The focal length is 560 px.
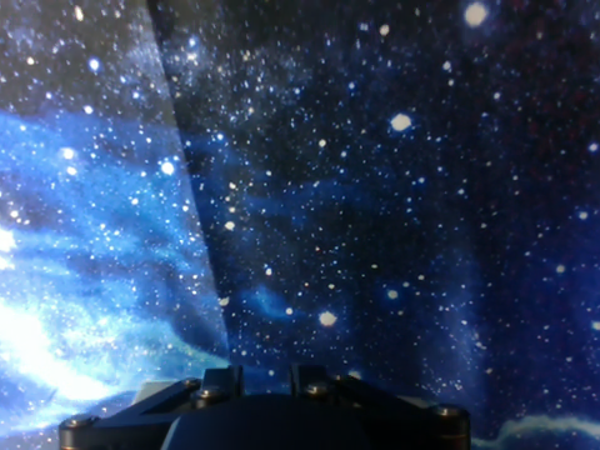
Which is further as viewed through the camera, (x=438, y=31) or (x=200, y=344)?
(x=200, y=344)

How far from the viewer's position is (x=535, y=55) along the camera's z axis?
0.247m

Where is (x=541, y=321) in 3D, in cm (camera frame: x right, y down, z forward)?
(12.5, 5.0, 29.9)

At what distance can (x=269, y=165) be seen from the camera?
275mm

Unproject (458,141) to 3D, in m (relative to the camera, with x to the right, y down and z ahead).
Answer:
(0.073, -0.038, 0.264)

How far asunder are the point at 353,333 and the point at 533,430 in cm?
11.7

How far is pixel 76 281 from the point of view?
309 millimetres

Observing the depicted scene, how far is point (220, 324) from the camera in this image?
313 mm

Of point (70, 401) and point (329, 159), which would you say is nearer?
point (329, 159)

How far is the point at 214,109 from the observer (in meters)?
0.266

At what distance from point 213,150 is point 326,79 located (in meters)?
0.065

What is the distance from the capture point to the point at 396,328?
305mm

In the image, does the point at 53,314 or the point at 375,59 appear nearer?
the point at 375,59

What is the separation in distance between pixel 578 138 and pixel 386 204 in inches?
3.50

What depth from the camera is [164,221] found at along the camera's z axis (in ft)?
0.955

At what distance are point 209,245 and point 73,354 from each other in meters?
0.113

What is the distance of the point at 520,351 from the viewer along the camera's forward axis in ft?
1.003

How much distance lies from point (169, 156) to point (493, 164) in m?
0.155

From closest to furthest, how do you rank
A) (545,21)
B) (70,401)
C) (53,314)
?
(545,21) < (53,314) < (70,401)

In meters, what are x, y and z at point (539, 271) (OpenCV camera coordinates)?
(0.119, 0.023, 0.288)

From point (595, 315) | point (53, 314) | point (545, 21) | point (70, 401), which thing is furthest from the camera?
point (70, 401)

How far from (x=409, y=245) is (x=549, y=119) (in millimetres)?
85

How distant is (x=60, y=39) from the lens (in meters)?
0.258
